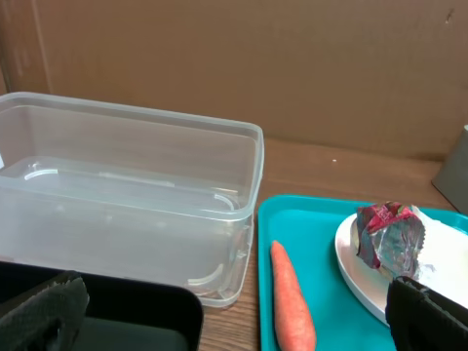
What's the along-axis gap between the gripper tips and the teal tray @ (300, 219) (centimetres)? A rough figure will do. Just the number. 26
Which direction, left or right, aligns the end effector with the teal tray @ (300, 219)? right
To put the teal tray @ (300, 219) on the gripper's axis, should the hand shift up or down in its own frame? down
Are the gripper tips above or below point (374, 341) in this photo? above
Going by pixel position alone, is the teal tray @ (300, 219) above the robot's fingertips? yes
